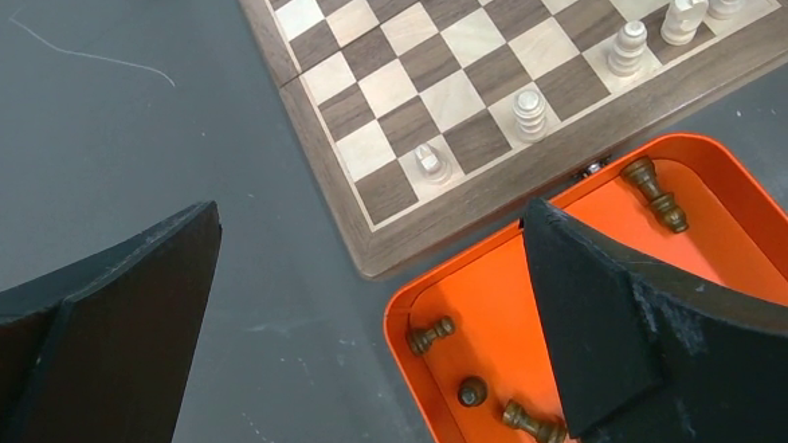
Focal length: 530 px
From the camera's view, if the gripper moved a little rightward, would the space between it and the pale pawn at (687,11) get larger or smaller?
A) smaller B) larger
A)
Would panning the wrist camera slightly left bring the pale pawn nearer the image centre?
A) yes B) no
B)
